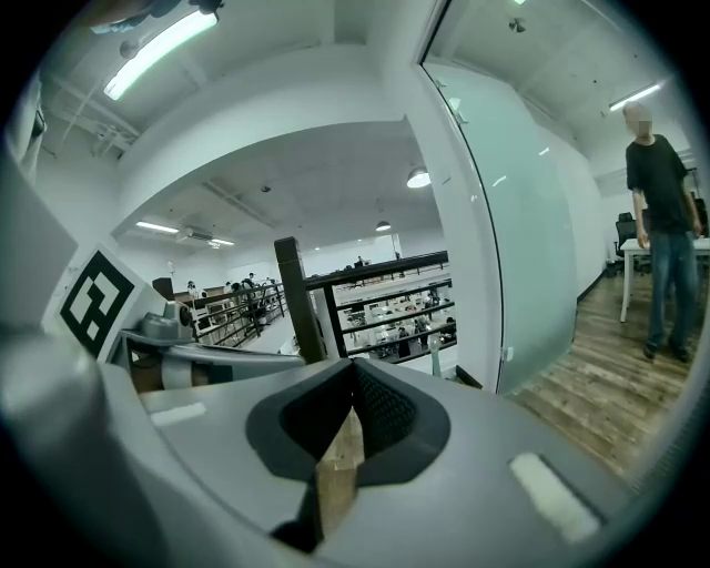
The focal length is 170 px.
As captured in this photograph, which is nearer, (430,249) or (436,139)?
(436,139)

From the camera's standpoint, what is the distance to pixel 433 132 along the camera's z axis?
32.62 inches

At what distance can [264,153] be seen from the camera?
3.939 ft

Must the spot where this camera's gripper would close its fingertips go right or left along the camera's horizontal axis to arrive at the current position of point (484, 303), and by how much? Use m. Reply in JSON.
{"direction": "right", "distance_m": 0.738}

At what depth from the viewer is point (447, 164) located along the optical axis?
0.828 m

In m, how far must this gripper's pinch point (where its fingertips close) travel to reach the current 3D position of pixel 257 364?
0.062

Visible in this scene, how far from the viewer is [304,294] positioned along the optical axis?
3.573 feet

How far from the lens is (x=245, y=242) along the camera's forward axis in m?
4.475

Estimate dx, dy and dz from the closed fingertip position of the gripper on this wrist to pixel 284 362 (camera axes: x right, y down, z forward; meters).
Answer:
(-0.047, 0.012, 0.009)

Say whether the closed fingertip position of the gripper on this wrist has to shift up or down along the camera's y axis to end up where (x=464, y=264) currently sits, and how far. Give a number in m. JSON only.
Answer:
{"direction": "up", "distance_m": 0.133}

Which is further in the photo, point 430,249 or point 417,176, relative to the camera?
point 430,249

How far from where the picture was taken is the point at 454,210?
2.965ft

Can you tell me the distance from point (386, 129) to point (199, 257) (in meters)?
5.708

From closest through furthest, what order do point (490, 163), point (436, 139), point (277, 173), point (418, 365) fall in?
1. point (490, 163)
2. point (436, 139)
3. point (418, 365)
4. point (277, 173)

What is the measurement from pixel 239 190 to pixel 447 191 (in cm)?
394.3

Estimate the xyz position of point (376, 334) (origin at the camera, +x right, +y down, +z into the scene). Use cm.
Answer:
(73.0, 195.0, 555.4)

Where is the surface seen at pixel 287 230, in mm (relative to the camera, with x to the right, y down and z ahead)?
(-1986, -1400, 4653)

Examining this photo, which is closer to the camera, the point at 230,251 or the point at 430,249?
the point at 230,251

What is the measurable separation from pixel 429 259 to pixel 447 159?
68.8 cm

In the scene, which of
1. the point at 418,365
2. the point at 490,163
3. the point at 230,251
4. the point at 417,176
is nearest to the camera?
the point at 490,163

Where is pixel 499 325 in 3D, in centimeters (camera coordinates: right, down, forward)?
(77.2, 25.7, 71.6)

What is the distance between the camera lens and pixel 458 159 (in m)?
0.732

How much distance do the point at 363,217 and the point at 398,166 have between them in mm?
1816

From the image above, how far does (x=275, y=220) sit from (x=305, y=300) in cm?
434.9

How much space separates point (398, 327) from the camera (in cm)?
544.3

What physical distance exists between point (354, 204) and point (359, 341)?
14.442 ft

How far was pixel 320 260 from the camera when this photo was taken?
526.3 cm
